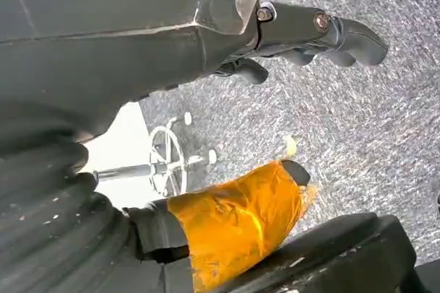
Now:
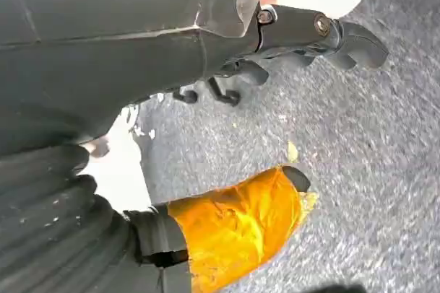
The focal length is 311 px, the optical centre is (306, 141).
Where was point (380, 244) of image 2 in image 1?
[368, 155]
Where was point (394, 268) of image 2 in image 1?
[379, 178]
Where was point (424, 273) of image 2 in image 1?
[405, 187]
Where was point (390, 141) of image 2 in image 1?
[398, 52]
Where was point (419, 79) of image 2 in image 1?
out of view
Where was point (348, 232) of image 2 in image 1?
[337, 140]
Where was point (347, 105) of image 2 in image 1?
[358, 3]
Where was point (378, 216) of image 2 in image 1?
[370, 128]
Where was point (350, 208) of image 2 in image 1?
[342, 117]
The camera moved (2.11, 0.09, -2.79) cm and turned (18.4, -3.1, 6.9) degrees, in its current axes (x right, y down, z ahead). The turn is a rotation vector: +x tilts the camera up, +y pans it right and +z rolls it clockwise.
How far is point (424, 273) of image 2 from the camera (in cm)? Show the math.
In image 1: (405, 187)
Lens distortion: small
With the camera's turn undone = (405, 187) rotated by (-18.4, 3.1, -6.9) degrees = (447, 284)
Disparity in x = 447 - 424 = 23 px
Pixels from centre = 447 - 306 = 141 px
Depth = (focal length * move right - pixels from centre * move ahead) / disparity = (311 * 2.11 - 141 * (-2.79)) / 23 = (656.21 - (-393.39)) / 23 = 1049.6 / 23 = 45.6 cm
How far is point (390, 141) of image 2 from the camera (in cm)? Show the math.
In image 1: (398, 52)
Lens distortion: small
With the camera's turn undone = (398, 52) rotated by (-18.4, 3.1, -6.9) degrees = (407, 142)
Disparity in x = 407 - 390 = 17 px
Pixels from centre = 407 - 306 = 101 px
Depth = (focal length * move right - pixels from centre * move ahead) / disparity = (311 * 2.11 - 101 * (-2.79)) / 17 = (656.21 - (-281.79)) / 17 = 938 / 17 = 55.2 cm
